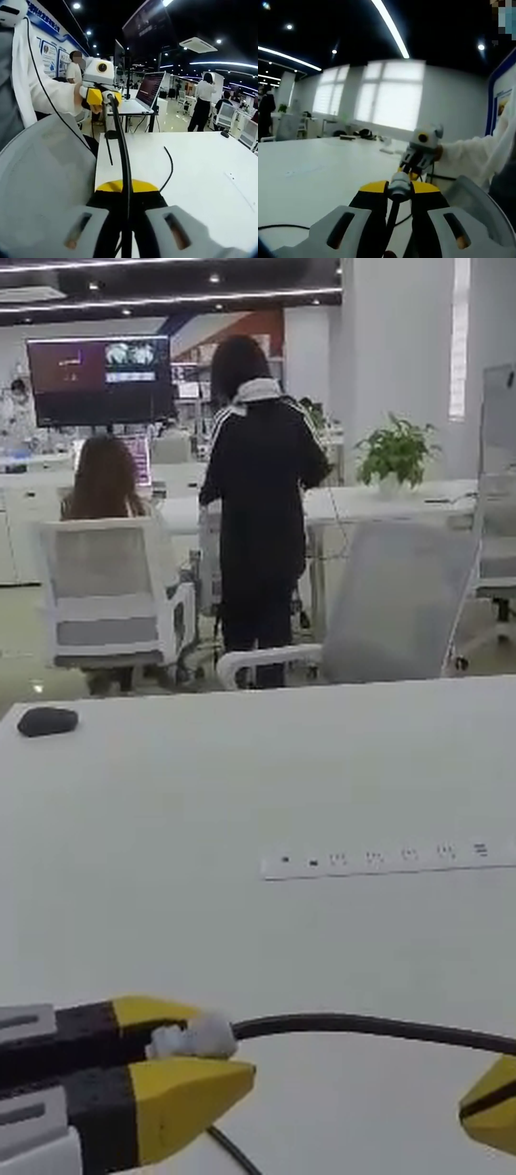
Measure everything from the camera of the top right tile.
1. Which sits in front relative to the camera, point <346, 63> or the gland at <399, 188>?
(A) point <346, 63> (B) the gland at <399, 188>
B
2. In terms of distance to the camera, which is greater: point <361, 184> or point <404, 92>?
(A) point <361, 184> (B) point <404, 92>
B
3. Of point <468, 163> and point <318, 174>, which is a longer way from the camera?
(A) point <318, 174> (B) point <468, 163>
A
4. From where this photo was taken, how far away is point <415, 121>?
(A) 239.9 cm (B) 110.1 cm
A
